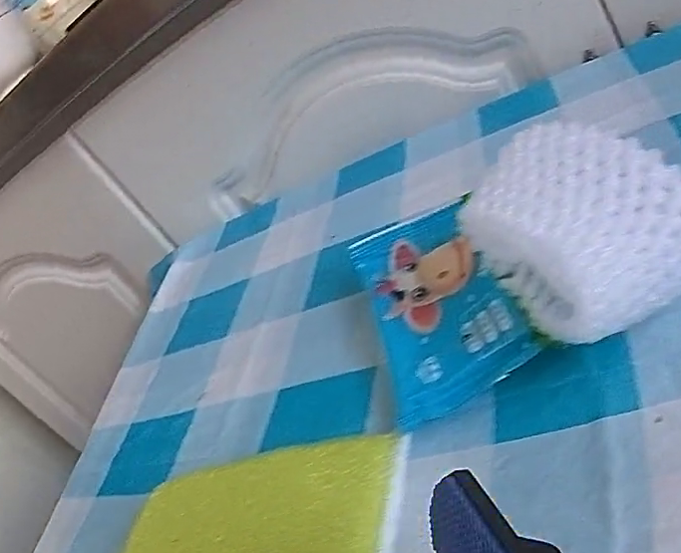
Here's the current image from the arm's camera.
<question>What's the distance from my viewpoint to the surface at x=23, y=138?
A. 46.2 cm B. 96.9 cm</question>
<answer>A. 46.2 cm</answer>
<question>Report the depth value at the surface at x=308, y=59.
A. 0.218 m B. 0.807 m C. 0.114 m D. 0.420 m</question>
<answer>D. 0.420 m</answer>
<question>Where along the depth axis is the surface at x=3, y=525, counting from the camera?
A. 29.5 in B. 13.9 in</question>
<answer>A. 29.5 in</answer>
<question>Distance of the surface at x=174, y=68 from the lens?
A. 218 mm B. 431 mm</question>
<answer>B. 431 mm</answer>
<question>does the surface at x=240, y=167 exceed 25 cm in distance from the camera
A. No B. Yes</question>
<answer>B. Yes</answer>
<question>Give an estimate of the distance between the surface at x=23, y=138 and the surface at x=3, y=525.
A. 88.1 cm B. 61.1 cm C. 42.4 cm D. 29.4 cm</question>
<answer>B. 61.1 cm</answer>
